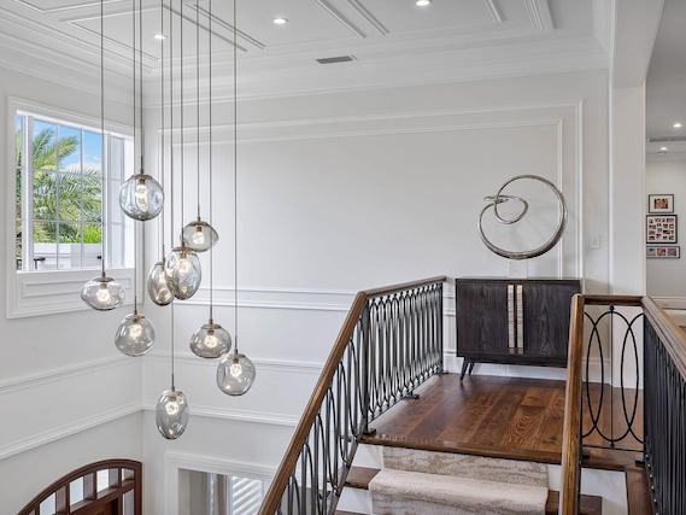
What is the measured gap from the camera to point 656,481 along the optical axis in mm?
3070

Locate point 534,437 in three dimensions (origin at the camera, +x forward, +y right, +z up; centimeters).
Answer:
(387, 110, -103)

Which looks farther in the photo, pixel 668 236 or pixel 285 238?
pixel 668 236

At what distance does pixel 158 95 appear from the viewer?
6.55 meters

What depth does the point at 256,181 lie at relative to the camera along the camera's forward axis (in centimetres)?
632

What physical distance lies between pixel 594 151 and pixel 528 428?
241 cm

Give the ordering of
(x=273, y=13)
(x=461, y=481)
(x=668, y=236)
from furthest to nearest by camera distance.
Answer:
(x=668, y=236), (x=273, y=13), (x=461, y=481)

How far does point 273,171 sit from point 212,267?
112 centimetres

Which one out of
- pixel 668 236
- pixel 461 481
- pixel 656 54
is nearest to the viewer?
pixel 461 481

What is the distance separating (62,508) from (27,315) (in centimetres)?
169

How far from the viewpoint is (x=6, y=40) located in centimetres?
501

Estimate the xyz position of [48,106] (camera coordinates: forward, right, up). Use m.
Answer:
(5.51, -2.42, 1.24)

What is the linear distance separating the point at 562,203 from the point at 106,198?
404cm

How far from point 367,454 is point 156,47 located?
3702mm

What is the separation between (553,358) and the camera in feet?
16.5

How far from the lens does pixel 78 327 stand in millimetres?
5884

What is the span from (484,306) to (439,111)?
1713 mm

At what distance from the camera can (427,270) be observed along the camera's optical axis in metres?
5.76

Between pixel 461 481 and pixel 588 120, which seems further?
pixel 588 120

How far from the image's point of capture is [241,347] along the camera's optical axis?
20.9 ft

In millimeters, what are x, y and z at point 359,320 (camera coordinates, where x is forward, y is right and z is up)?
(3841, 96, -359)

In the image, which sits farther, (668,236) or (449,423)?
(668,236)

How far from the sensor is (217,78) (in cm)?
630
